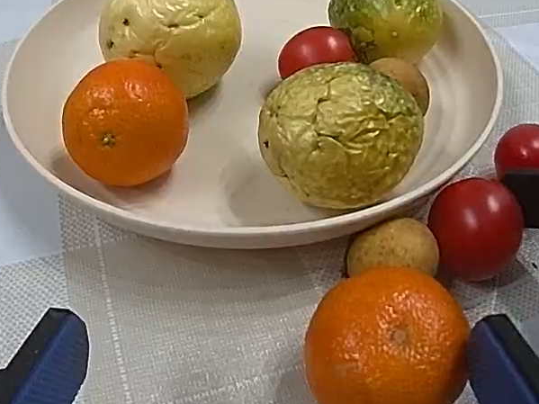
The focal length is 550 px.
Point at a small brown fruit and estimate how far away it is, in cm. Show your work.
Position in the image: (393, 247)
Edges: (348, 247), (438, 246)
Size in the image = √((438 − 348)² + (247 − 246)²) = 90 px
Physical size ≈ 2.5 cm
Depth = focal length × physical size / size in the image = 550 × 2.5 / 90 = 15.3 cm
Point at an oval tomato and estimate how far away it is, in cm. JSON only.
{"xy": [530, 148], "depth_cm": 16.4}
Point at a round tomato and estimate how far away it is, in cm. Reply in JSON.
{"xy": [476, 228], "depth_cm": 14.5}
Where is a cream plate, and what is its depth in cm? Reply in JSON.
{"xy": [479, 133], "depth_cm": 17.3}
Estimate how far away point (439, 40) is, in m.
0.229
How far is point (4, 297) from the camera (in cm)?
15.3
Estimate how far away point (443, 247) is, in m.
0.150
